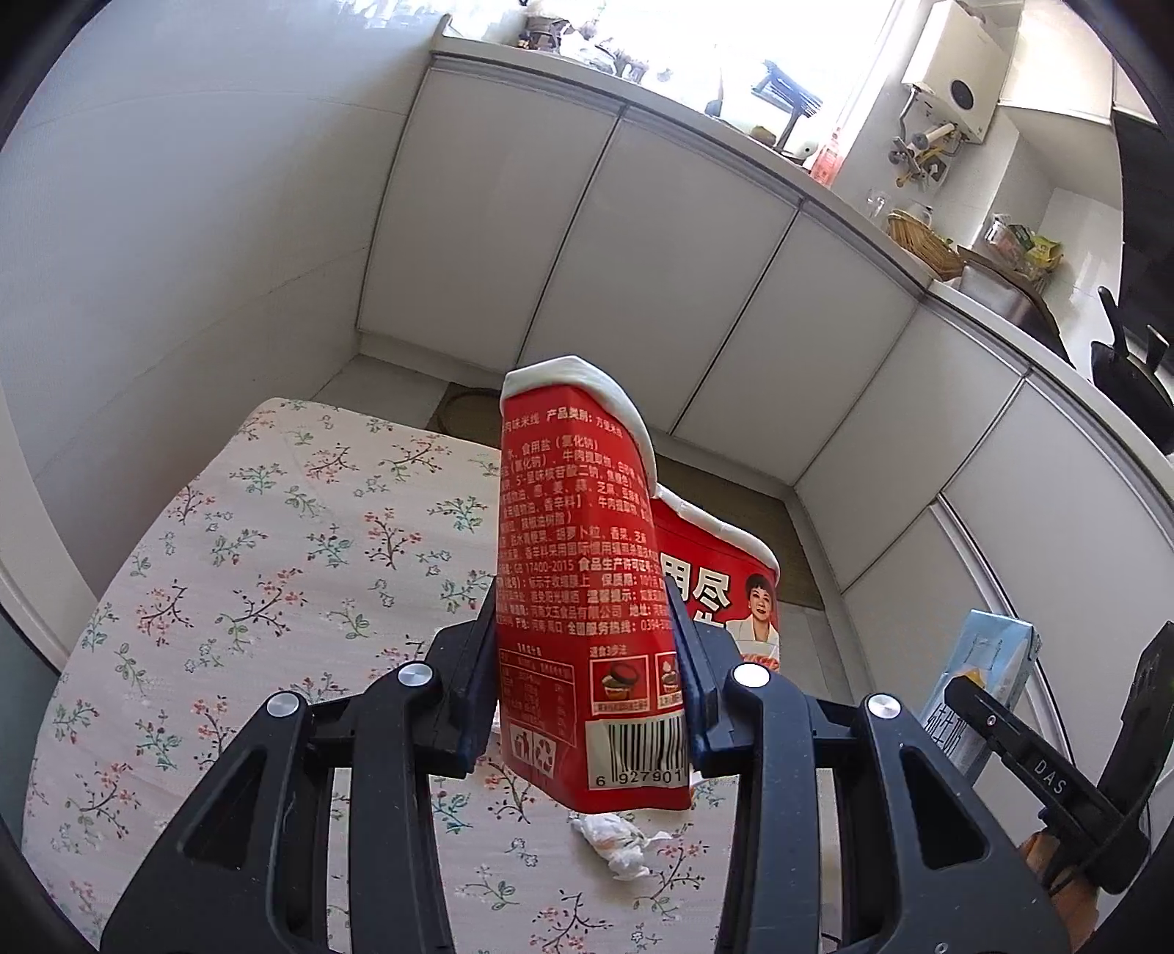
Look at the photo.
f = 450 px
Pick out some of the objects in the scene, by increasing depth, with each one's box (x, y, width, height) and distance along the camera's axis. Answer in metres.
1. crumpled white tissue: [570, 813, 102, 68], 0.220 m
2. wicker basket: [888, 211, 75, 70], 0.784 m
3. brown floor mat: [427, 384, 396, 225], 0.966 m

